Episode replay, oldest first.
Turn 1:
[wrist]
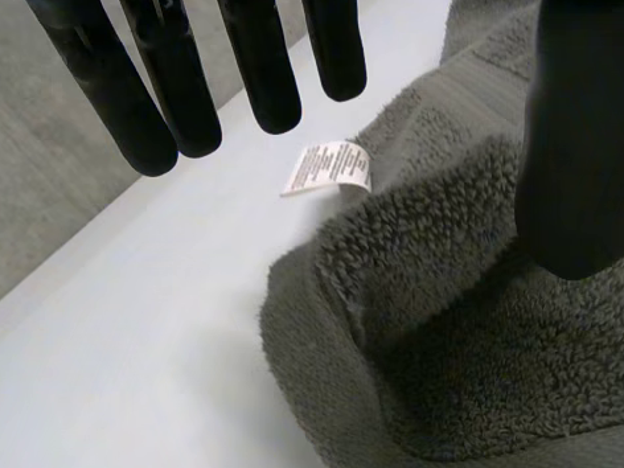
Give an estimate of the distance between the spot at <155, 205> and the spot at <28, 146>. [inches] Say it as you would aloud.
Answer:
Eight inches.
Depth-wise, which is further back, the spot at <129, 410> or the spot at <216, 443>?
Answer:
The spot at <129, 410>.
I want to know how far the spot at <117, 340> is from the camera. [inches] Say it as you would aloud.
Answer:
Twelve inches.
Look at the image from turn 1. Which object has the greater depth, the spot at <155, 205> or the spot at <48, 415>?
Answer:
The spot at <155, 205>.
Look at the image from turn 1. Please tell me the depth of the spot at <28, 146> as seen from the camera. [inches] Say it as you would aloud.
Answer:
Twenty-three inches.
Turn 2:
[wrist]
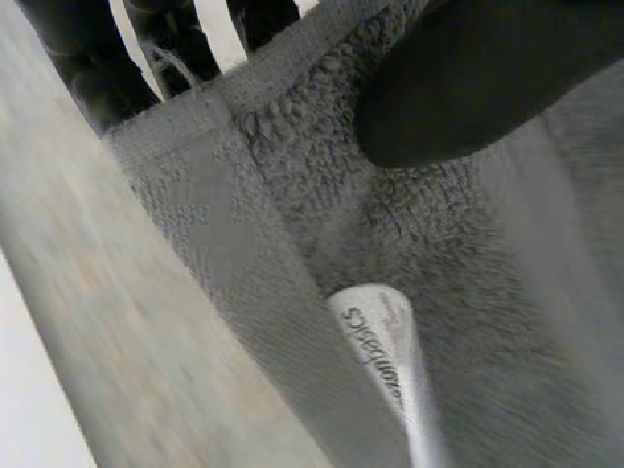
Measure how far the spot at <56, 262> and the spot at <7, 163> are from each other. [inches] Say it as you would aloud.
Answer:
Six inches.
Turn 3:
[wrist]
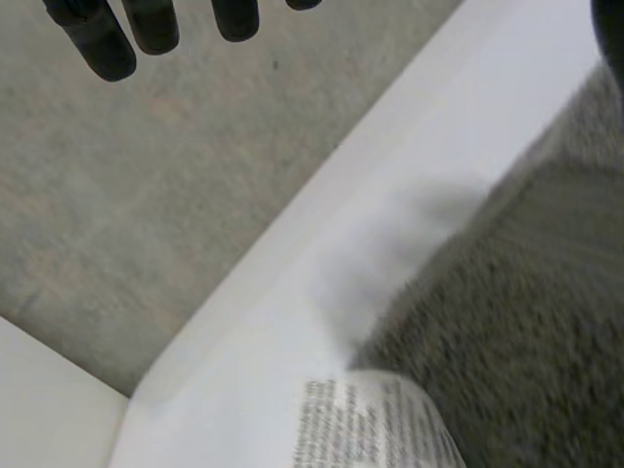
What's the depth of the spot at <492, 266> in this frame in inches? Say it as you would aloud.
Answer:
Seven inches.
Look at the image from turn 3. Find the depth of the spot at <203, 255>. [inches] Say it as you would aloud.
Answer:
Twenty-one inches.
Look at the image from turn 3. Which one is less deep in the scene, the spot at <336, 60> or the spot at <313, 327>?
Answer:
The spot at <313, 327>.
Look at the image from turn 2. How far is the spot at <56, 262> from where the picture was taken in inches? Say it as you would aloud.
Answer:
Twenty-four inches.
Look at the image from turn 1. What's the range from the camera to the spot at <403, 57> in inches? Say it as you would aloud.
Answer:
Seventeen inches.
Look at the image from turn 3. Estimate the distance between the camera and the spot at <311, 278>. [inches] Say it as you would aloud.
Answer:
Twelve inches.
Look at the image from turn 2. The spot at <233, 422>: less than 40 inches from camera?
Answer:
Yes.
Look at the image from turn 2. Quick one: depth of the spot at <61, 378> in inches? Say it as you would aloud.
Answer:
Twenty-two inches.
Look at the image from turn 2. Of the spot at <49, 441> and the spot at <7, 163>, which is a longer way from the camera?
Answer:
The spot at <7, 163>.
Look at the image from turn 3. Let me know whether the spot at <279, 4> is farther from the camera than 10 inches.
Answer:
Yes.
